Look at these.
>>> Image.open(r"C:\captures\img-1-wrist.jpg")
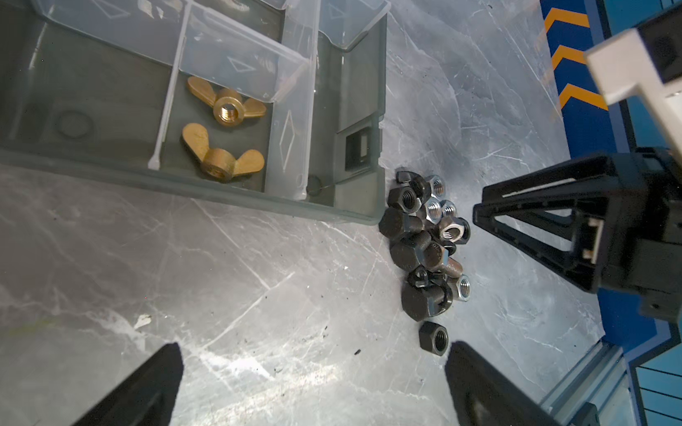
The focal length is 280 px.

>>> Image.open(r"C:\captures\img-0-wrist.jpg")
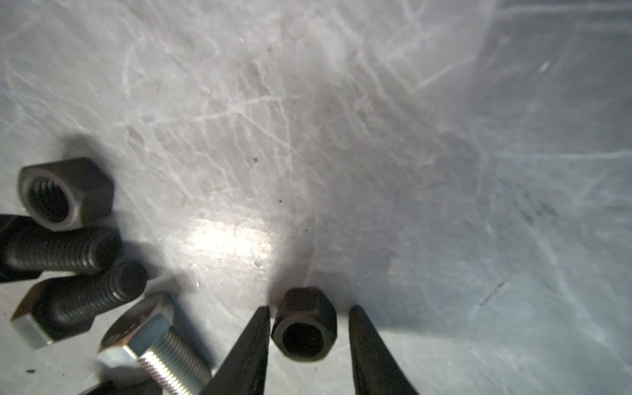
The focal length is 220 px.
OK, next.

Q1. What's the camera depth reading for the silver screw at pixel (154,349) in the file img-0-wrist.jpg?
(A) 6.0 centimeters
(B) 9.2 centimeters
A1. B

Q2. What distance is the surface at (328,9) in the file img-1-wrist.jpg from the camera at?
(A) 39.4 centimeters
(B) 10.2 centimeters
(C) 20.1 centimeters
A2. C

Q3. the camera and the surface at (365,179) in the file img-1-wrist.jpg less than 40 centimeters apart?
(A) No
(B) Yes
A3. B

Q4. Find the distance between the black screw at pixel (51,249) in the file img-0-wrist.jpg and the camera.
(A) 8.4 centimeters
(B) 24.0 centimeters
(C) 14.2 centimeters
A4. A

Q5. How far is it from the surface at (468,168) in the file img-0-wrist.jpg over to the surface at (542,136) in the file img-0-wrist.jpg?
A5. 2.3 centimeters.

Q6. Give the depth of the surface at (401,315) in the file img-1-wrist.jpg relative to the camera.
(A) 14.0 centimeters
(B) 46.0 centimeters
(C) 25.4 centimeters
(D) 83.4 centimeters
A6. C

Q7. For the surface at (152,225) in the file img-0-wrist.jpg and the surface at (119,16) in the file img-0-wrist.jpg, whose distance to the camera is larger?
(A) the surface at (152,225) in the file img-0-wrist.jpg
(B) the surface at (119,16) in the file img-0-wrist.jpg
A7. A

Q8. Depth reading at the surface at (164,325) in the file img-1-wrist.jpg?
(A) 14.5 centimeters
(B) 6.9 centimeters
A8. A

